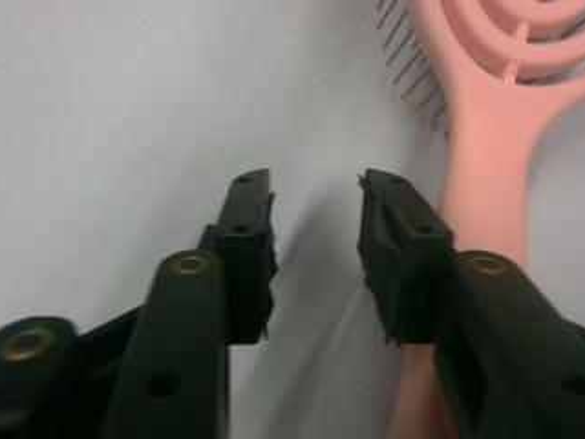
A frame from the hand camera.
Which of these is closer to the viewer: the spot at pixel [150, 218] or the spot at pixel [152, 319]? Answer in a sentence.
Of the two, the spot at pixel [150, 218] and the spot at pixel [152, 319], the one nearest the camera is the spot at pixel [152, 319].
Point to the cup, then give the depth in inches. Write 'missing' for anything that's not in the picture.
missing
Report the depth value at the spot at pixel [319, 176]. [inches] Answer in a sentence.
From where the picture was taken, the spot at pixel [319, 176] is about 5 in away.
